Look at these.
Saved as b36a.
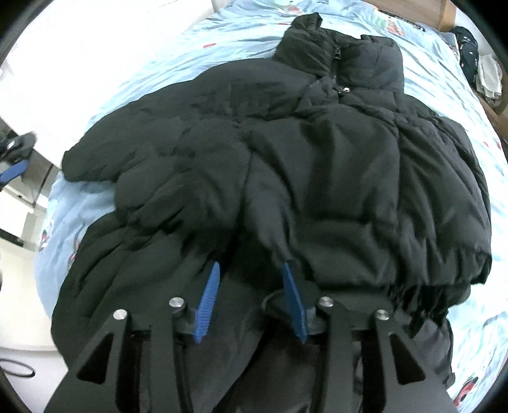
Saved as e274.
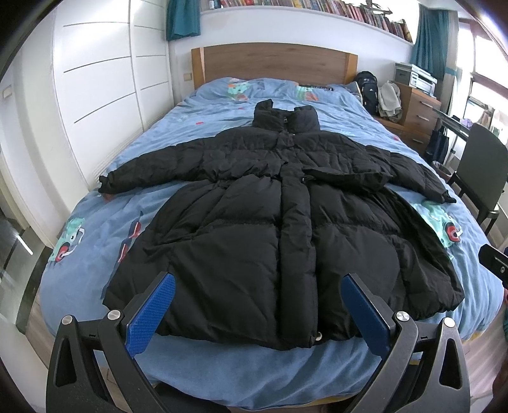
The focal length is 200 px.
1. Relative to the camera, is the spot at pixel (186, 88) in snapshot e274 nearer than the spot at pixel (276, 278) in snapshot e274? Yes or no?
no
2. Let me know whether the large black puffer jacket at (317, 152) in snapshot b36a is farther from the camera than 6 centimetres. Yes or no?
yes
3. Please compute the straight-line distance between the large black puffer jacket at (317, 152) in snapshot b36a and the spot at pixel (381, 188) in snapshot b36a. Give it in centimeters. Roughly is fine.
Roughly 6 centimetres.
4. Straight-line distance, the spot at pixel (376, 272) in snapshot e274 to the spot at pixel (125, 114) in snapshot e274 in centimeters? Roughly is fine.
About 151 centimetres.
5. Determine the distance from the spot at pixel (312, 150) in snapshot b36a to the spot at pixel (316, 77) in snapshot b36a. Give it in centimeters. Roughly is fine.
Around 19 centimetres.
